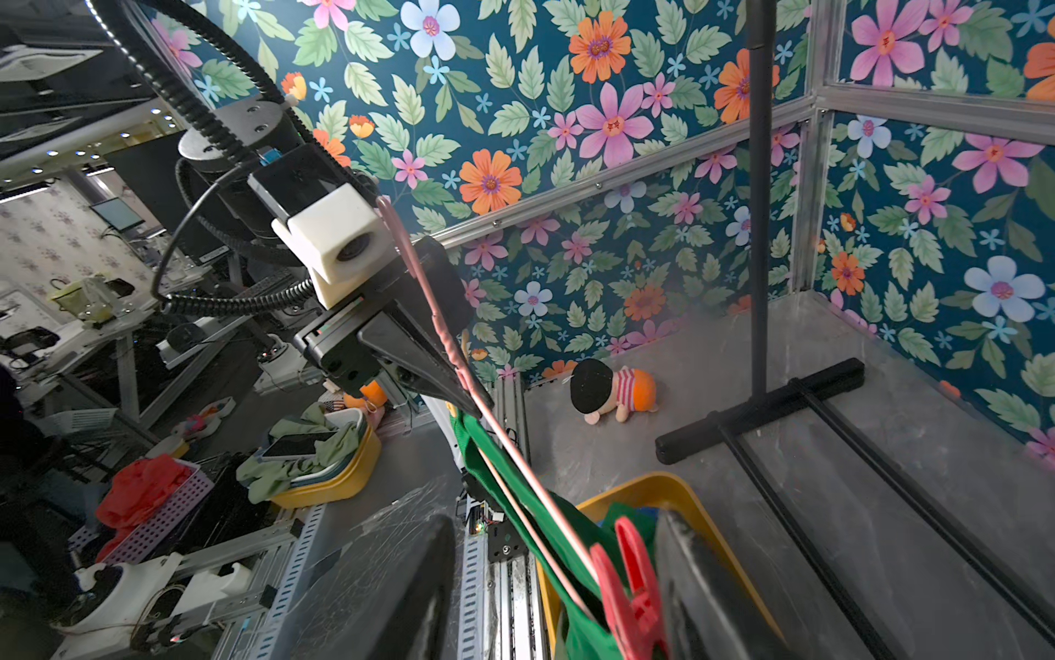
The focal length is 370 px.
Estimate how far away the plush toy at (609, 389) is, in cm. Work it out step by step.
Physical size: about 16.9 cm
Edges: (571, 392), (655, 387)
Apparent size = sqrt((655 - 571)^2 + (392 - 387)^2) = 84 px
Distance = focal length * physical size / apparent size = 370 * 16.9 / 84 = 74.4 cm
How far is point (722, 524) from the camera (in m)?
0.57
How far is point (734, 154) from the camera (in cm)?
75.1
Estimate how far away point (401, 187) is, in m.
0.70
